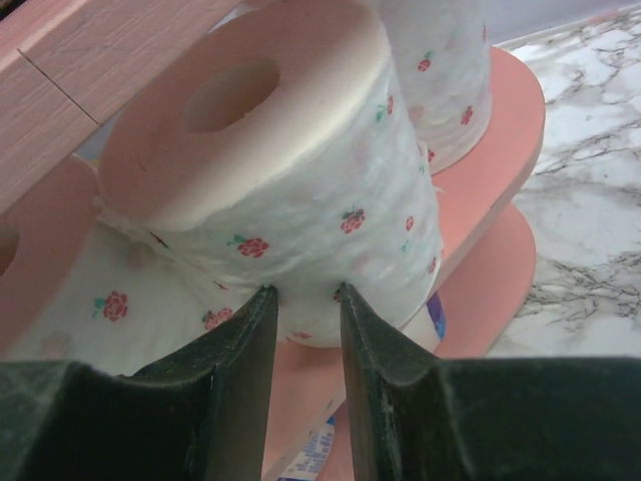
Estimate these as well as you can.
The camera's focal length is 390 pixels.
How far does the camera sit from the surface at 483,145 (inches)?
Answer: roughly 8.9 in
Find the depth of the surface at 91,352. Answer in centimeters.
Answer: roughly 14.5 cm
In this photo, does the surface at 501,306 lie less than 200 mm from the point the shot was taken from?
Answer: nope
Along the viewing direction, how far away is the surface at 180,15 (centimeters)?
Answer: roughly 7.0 cm
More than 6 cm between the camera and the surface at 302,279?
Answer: yep
